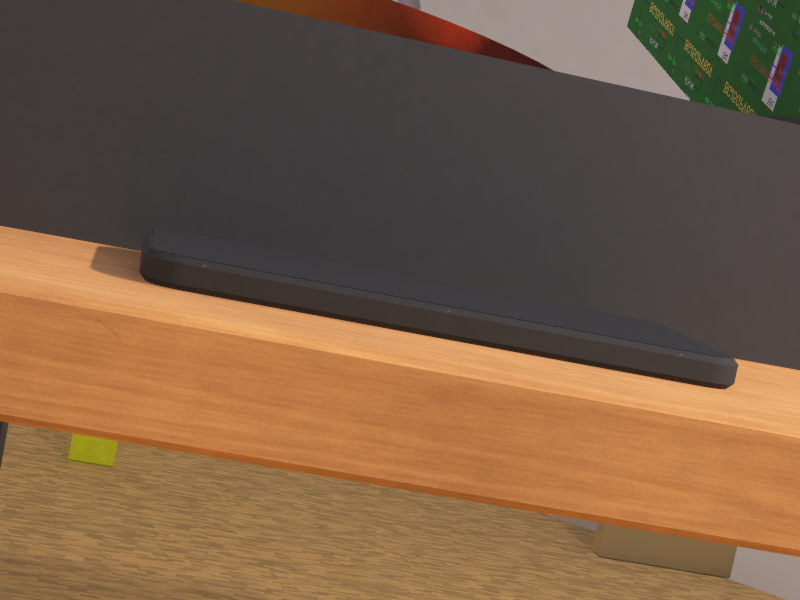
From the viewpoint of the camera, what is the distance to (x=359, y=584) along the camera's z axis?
299.2 cm

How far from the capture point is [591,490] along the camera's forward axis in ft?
1.195

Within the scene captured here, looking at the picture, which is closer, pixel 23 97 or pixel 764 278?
pixel 23 97

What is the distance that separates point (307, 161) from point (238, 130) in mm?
22

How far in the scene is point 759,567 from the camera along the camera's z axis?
3.602 metres

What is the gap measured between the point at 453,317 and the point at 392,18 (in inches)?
7.54

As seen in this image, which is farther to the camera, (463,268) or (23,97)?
(463,268)

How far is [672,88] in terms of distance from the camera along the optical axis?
149.21 inches

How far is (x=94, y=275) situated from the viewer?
0.387 meters

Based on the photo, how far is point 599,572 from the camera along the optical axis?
11.355ft

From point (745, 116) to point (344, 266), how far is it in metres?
0.138

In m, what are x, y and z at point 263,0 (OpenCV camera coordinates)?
(-0.049, -0.107, 0.587)

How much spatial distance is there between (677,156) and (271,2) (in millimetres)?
168

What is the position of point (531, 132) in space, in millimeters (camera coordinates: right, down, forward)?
(39, -50, 488)

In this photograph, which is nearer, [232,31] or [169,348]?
[169,348]

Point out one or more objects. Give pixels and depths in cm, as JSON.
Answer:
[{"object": "phone", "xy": [429, 308], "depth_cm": 40.0}]

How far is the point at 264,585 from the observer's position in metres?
2.863

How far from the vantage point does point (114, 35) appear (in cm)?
45.9
